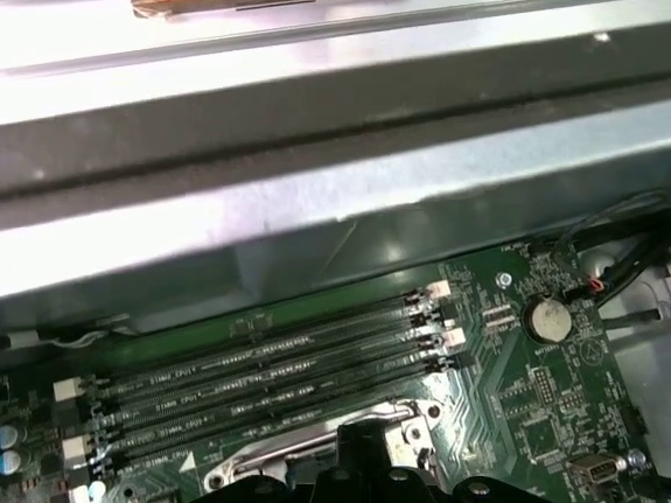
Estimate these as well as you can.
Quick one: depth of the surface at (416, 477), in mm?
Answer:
About 108mm.
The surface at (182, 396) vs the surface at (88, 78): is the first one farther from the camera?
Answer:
No.
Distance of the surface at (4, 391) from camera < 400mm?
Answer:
Yes.
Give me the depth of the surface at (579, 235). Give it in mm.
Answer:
About 251mm.
